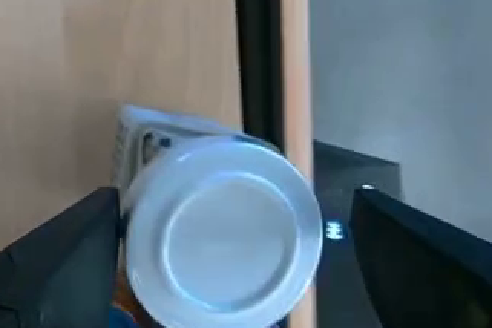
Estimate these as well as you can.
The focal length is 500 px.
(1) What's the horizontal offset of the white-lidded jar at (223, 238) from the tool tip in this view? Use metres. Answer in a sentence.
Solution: To line the gripper up with the white-lidded jar at (223, 238), it needs to move 0.003 m to the left.
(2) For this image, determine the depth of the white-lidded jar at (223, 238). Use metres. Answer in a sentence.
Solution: The estimated depth of the white-lidded jar at (223, 238) from the camera is 0.104 m.
